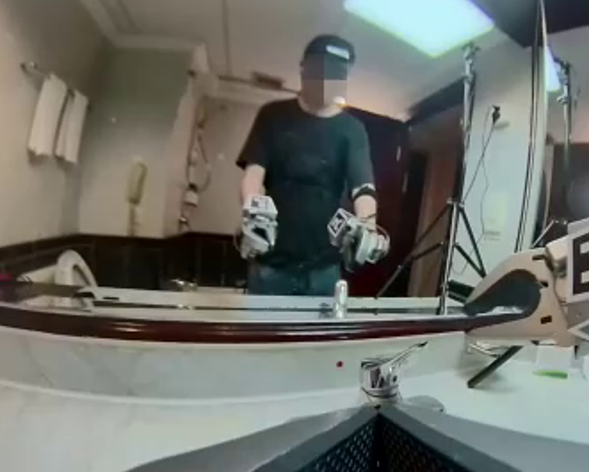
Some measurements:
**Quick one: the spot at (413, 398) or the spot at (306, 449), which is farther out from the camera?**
the spot at (413, 398)

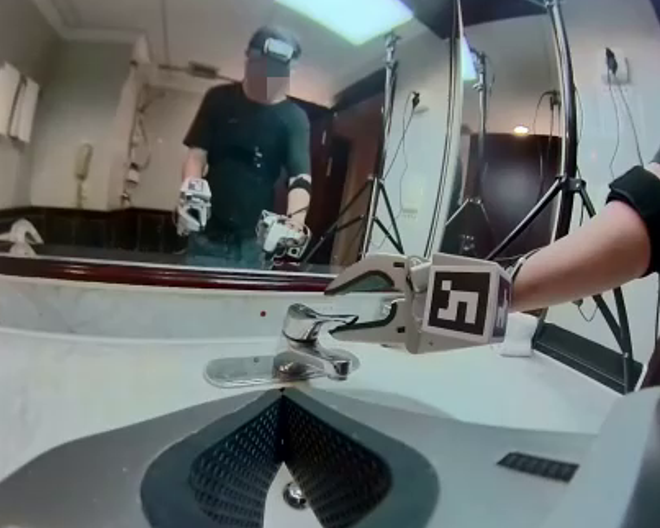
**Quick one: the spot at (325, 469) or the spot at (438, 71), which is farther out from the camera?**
the spot at (438, 71)

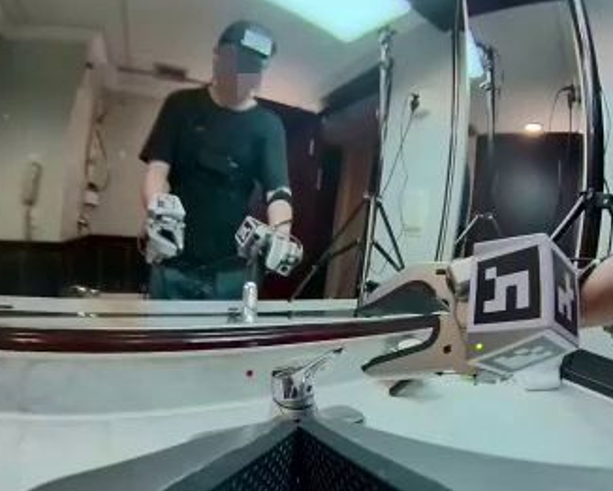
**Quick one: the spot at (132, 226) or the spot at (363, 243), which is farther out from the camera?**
the spot at (132, 226)

